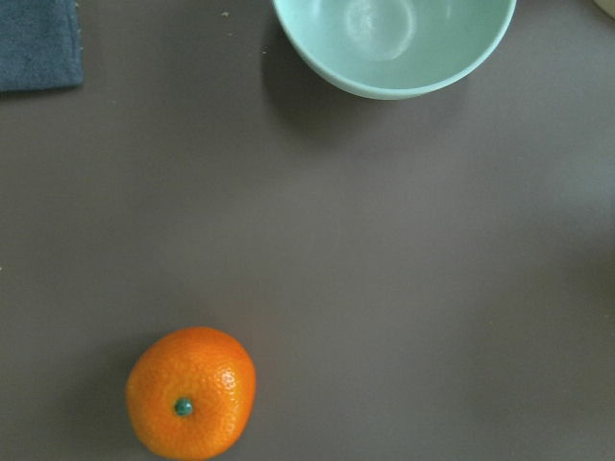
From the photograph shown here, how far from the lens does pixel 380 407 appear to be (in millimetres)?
290

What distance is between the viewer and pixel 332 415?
0.29 metres

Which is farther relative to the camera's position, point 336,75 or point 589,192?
point 589,192

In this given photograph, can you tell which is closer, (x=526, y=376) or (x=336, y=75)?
(x=336, y=75)

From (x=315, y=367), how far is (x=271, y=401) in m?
0.04

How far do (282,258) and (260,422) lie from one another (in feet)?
0.35

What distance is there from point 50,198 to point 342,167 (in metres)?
0.19

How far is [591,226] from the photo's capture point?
0.973 feet

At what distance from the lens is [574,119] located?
298mm

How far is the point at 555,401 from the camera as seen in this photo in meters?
0.29

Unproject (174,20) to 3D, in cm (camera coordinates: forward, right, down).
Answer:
(29.2, -8.8, -13.7)

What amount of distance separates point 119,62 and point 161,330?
177mm

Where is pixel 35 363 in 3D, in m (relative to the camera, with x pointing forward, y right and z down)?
(0.284, -0.176, 0.086)

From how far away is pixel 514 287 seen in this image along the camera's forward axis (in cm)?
29.4

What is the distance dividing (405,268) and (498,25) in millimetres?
151

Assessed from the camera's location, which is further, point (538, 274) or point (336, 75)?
point (538, 274)

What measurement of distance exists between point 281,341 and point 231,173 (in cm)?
11.5

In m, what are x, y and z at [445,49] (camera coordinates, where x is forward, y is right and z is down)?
(0.266, 0.082, -0.108)

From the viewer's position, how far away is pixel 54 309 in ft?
0.94

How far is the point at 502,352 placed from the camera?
0.962ft

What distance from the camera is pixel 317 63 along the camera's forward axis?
23.6 centimetres
